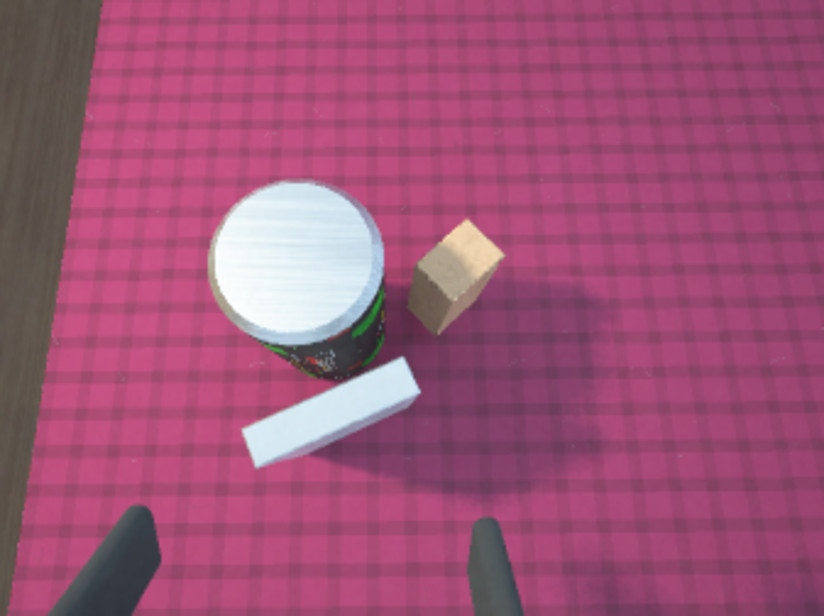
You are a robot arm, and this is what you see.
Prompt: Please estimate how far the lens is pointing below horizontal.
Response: 75°.

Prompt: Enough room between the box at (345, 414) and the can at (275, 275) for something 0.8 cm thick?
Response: Yes.

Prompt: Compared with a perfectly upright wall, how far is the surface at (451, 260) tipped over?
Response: 90°.

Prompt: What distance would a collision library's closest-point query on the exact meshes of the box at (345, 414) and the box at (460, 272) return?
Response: 3.7 cm.

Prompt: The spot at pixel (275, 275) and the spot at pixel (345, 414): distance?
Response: 5.8 cm.

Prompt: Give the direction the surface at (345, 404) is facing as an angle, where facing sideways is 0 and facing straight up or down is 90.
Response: 90°.

